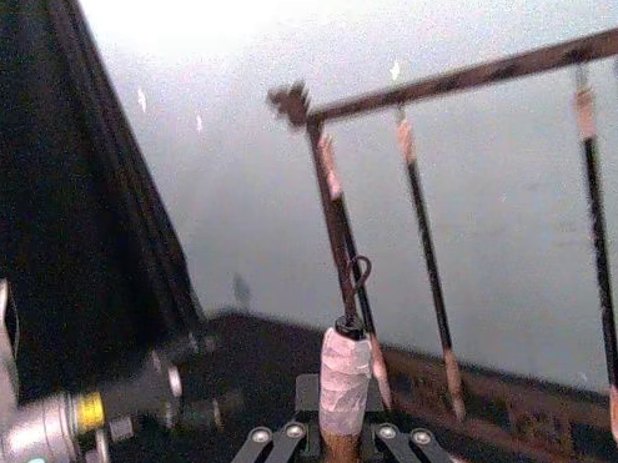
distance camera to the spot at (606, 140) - 41.0 centimetres.
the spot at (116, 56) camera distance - 98.9 centimetres.
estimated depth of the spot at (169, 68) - 86.4 centimetres.
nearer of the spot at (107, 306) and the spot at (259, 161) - The spot at (259, 161).
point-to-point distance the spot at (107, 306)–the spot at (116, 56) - 51.5 centimetres.
